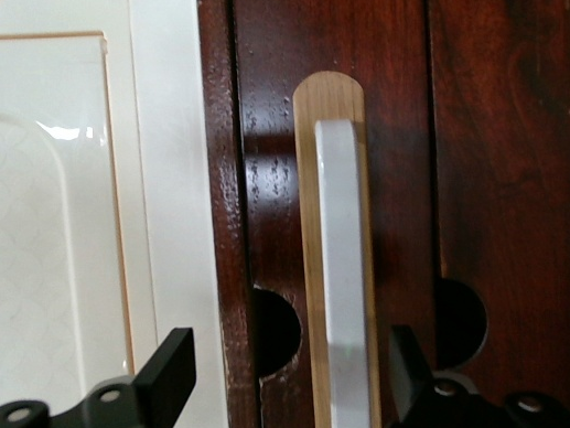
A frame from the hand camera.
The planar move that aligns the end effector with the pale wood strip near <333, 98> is 1 inch right and 3 inches up.
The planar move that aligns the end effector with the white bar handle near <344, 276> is 1 inch right and 1 inch up.
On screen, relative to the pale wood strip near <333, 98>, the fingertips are lower.
